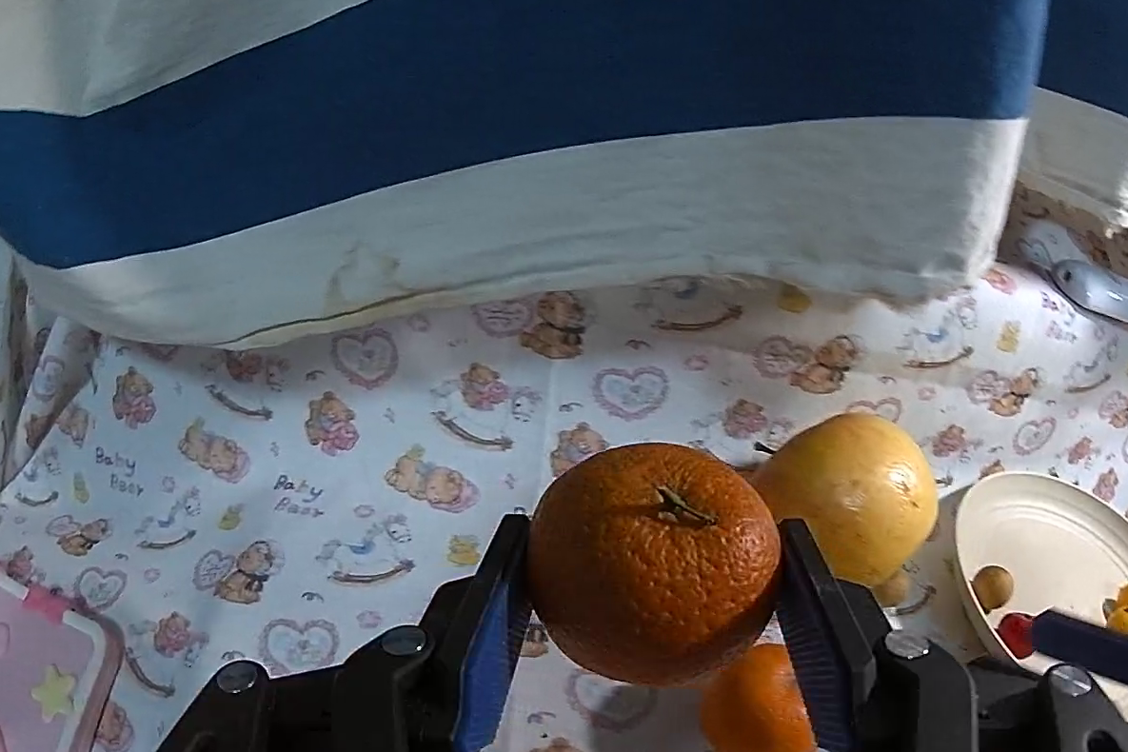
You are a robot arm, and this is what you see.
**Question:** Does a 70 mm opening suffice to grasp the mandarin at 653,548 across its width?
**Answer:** yes

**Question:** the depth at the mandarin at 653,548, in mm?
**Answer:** 95 mm

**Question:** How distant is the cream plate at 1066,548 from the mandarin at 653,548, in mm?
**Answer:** 350 mm

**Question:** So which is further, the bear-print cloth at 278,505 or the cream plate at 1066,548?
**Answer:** the cream plate

